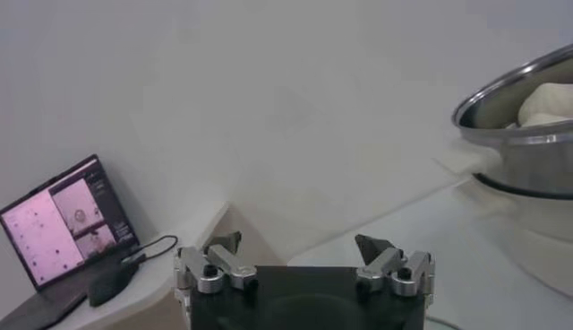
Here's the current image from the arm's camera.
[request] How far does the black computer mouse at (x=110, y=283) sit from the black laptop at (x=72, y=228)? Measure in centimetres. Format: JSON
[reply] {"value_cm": 36.8}
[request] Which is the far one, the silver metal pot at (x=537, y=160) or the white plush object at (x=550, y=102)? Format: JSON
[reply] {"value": "white plush object"}
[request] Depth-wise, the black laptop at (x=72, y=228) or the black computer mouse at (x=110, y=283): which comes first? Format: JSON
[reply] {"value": "black computer mouse"}
